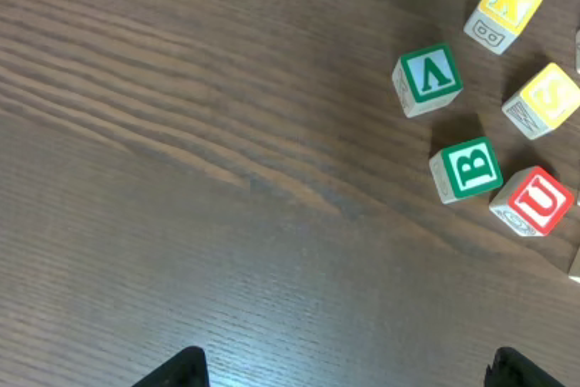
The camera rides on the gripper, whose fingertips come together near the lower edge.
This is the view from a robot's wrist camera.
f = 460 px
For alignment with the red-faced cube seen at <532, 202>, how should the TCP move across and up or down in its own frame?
Move 10.8cm right and 4.0cm down.

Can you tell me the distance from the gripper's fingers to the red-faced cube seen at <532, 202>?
Close to 20.5cm.

